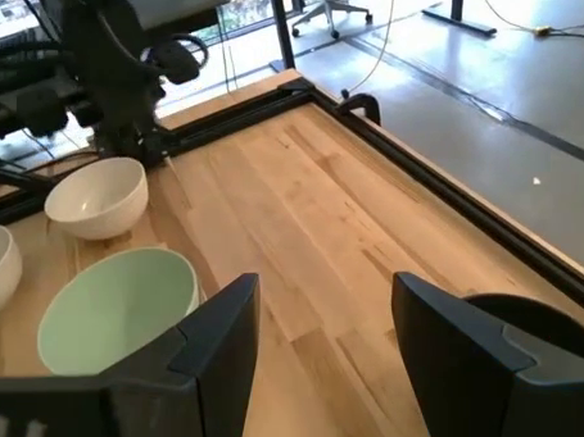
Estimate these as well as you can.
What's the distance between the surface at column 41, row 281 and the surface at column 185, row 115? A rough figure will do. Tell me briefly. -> It comes to 452 millimeters.
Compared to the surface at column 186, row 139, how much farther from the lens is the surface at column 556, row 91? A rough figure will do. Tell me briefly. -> 1488 millimeters behind.
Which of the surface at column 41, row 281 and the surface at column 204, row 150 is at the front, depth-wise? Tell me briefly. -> It's the surface at column 41, row 281.
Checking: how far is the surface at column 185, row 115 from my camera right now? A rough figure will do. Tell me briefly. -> It's about 901 millimeters away.
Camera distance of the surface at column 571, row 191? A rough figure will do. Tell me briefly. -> Maybe 1727 millimeters.
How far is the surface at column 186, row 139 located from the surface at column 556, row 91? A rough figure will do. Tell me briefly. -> About 2304 millimeters, straight-line.
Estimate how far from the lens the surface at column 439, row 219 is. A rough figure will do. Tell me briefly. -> Its depth is about 553 millimeters.
